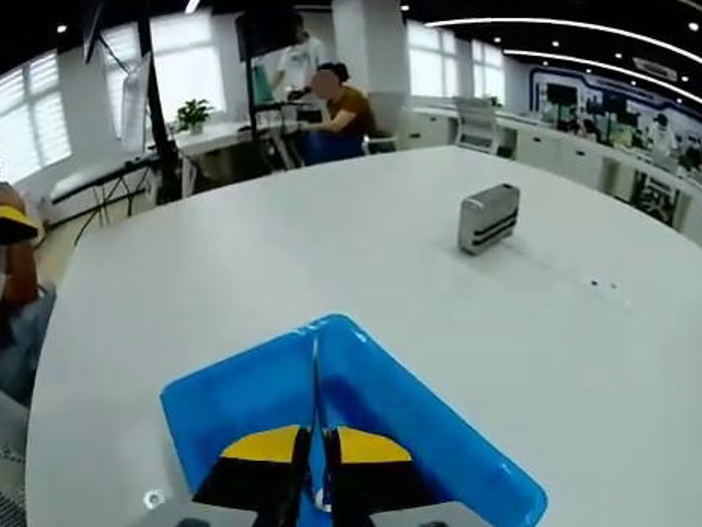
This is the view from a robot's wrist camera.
Can you tell how far point column 506, row 82 is from the camera?
=> 5.33m.
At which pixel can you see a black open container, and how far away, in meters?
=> Not visible.
